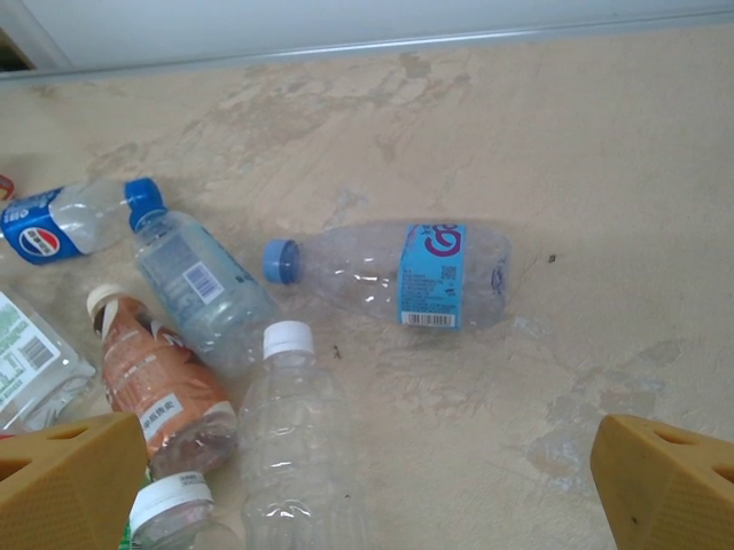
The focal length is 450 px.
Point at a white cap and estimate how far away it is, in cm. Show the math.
Pixel: (287, 335)
Endpoints: (264, 340), (311, 335)
Apparent size = sqrt((311 - 264)^2 + (340 - 335)^2) = 47 px
True size ≈ 2.8 cm
Distance from the camera = focal length * true size / apparent size = 450 * 2.8 / 47 = 26.8 cm
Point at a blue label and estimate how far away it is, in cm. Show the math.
Pixel: (431, 260)
Endpoints: (427, 326), (434, 224)
Apparent size = sqrt((434 - 427)^2 + (326 - 224)^2) = 102 px
True size ≈ 6.4 cm
Distance from the camera = focal length * true size / apparent size = 450 * 6.4 / 102 = 28.2 cm
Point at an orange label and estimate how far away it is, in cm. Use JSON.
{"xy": [156, 378], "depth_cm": 25.6}
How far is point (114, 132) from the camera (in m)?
0.485
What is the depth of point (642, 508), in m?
0.078
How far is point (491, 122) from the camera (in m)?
0.393
